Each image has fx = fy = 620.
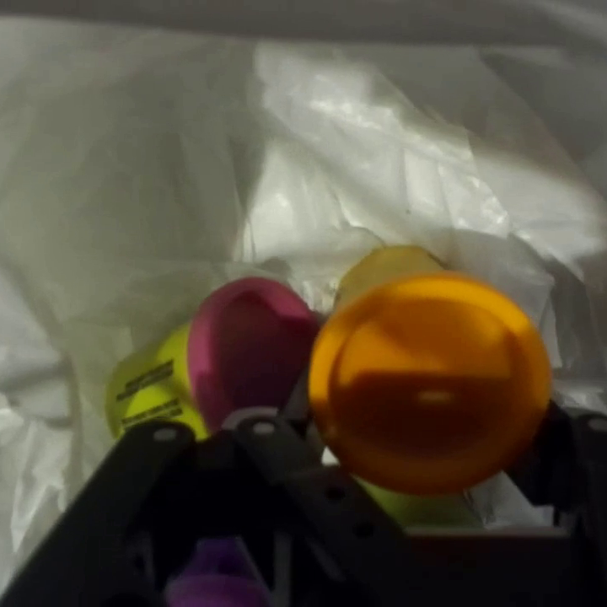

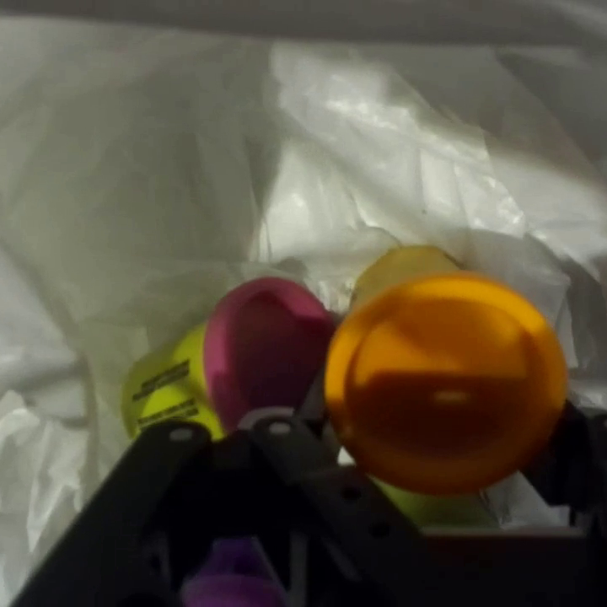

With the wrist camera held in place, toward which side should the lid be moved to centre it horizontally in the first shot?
left
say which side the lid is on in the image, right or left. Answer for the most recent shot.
right
